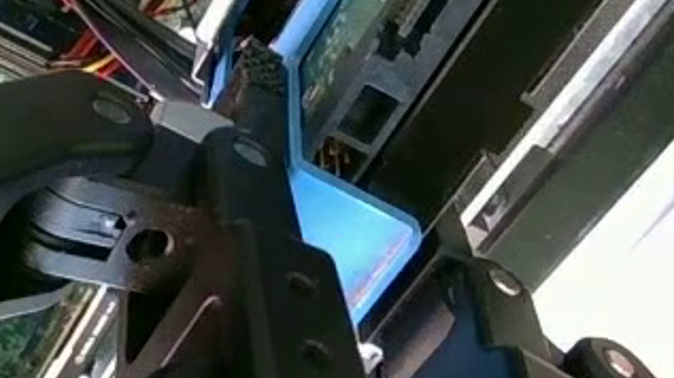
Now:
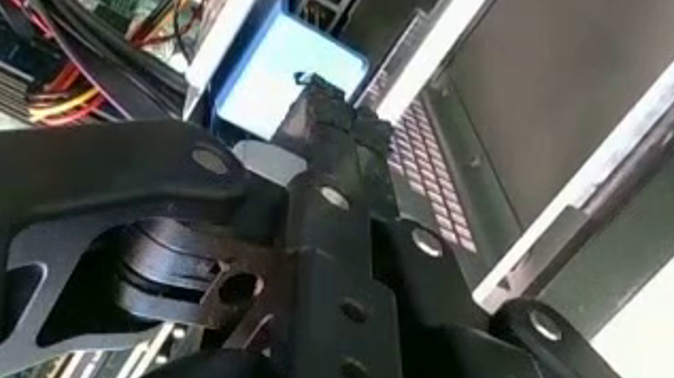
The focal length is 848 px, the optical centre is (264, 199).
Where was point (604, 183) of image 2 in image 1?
[566, 124]
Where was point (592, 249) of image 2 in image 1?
[555, 183]
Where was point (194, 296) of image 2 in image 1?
moved
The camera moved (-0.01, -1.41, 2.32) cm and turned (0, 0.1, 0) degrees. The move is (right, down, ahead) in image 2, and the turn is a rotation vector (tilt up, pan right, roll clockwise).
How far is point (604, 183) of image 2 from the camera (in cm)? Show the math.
Match in image 1: (566, 124)
Lens distortion: small
With the camera's turn undone = (566, 124) rotated by (0, -0.1, 0) degrees = (564, 124)
Parallax in y = 124 − 183 = -59 px
Pixels from centre = 124 − 199 = -75 px
Depth = (focal length × move down − pixels from centre × move ahead) / parallax = (848 × (-1.41) − (-75) × 2.32) / (-59) = (-1195.68 − (-174)) / (-59) = -1021.68 / (-59) = 17.3 cm
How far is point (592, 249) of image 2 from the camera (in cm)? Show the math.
Match in image 1: (555, 183)
Lens distortion: small
With the camera's turn undone = (555, 183) rotated by (0, -0.1, 0) degrees = (553, 183)
Parallax in y = 183 − 249 = -66 px
Pixels from centre = 183 − 199 = -16 px
Depth = (focal length × move down − pixels from centre × move ahead) / parallax = (848 × (-1.41) − (-16) × 2.32) / (-66) = (-1195.68 − (-37.12)) / (-66) = -1158.56 / (-66) = 17.6 cm
